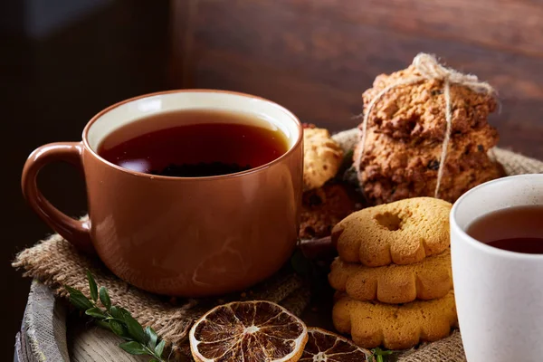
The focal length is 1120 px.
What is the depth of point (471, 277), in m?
0.482
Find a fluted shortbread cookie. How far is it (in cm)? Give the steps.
Position in the image: (395, 321)
Endpoints: (333, 321), (456, 320)
Size in pixels = √((456 - 333)² + (321 - 320)²) = 123 px
Real size ≈ 6.0 cm
Distance = focal length · real size / size in pixels = 1120 · 6.0 / 123 = 54.6 cm
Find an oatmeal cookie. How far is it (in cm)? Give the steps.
Position in the image: (423, 166)
Endpoints: (359, 174), (499, 165)
Size in pixels = √((499 - 359)² + (174 - 165)²) = 140 px
Real size ≈ 7.6 cm
Distance = focal length · real size / size in pixels = 1120 · 7.6 / 140 = 60.8 cm
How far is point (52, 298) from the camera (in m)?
0.572
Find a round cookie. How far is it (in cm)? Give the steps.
Position in the image: (395, 280)
Endpoints: (329, 282), (452, 278)
Size in pixels = √((452 - 329)² + (282 - 278)²) = 123 px
Real size ≈ 5.9 cm
Distance = focal length · real size / size in pixels = 1120 · 5.9 / 123 = 53.7 cm
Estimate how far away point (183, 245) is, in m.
0.541
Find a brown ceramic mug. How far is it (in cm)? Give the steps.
Position in the image: (182, 207)
Endpoints: (24, 191), (299, 213)
Size in pixels = √((299 - 24)² + (213 - 191)²) = 276 px
Real size ≈ 13.5 cm
Distance = focal length · real size / size in pixels = 1120 · 13.5 / 276 = 54.8 cm
